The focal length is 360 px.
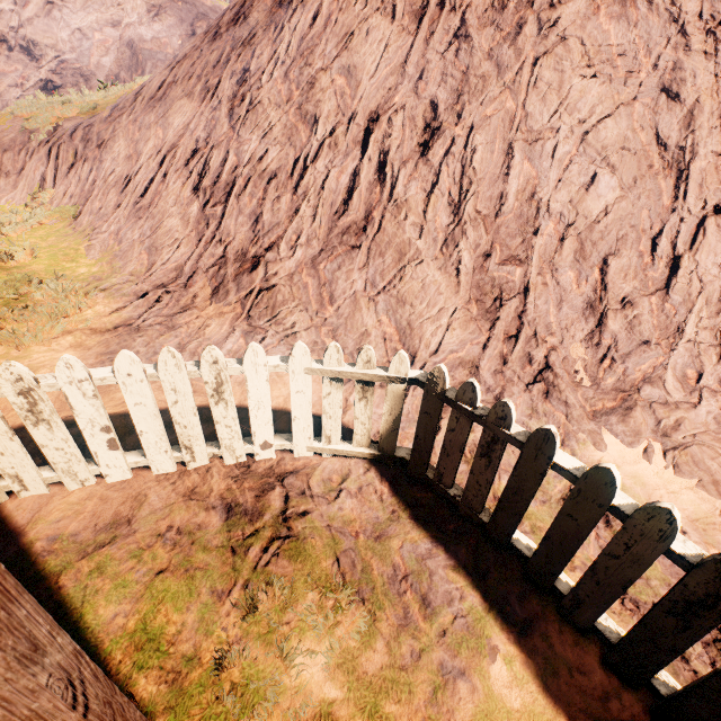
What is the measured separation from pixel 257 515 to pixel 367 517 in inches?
28.6

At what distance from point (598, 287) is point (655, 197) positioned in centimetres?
99

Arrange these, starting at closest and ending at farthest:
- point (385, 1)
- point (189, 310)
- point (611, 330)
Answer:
point (611, 330) < point (189, 310) < point (385, 1)

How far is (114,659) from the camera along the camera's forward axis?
1.71 metres

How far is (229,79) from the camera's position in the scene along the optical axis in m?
6.54

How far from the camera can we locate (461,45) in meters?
4.16

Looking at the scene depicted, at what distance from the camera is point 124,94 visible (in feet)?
34.3

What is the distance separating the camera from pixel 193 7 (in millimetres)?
24297

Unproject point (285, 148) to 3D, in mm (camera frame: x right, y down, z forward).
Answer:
(-1061, -3007, 5105)

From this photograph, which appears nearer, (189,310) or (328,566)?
(328,566)

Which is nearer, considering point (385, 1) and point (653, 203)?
point (653, 203)

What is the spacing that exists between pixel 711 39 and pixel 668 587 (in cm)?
463

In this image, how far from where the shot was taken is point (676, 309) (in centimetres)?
320

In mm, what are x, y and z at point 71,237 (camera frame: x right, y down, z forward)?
(-5420, -2314, 6762)

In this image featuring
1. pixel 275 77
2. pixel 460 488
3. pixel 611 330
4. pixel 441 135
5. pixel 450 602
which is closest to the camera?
pixel 450 602

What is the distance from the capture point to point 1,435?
6.89 feet

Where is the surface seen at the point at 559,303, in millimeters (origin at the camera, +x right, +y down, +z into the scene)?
(1897, -543, 3439)

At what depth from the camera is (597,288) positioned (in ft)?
11.2

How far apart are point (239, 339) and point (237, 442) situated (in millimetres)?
1694

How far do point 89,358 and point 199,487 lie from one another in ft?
7.33

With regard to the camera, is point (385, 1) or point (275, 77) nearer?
point (385, 1)

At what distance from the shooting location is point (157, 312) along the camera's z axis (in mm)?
4566

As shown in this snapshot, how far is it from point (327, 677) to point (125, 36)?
3138cm
